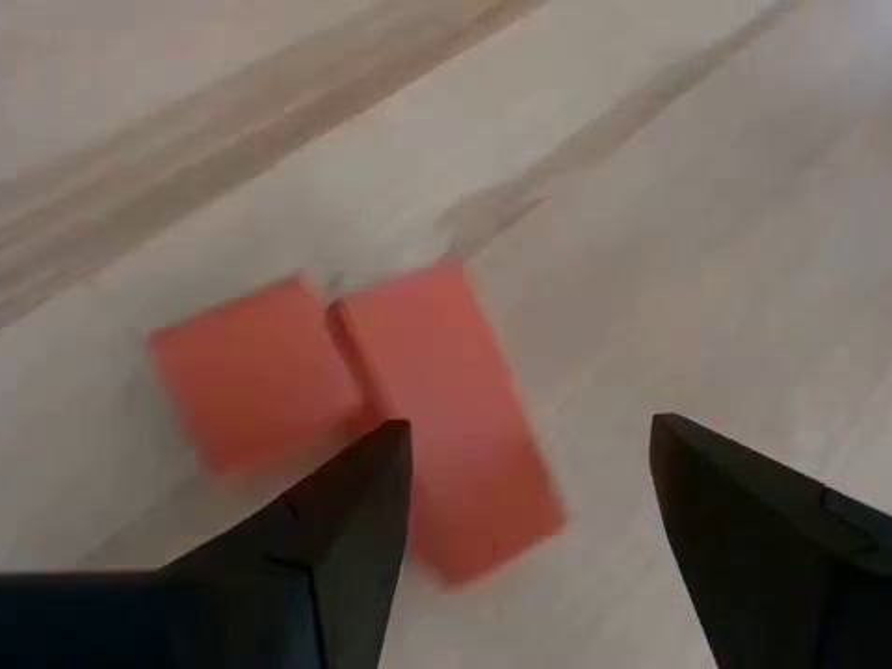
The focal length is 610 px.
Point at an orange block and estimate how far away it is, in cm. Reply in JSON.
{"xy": [419, 346], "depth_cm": 12.0}
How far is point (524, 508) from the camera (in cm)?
12.2
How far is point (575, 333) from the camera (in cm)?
16.7
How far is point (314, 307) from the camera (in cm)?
11.5
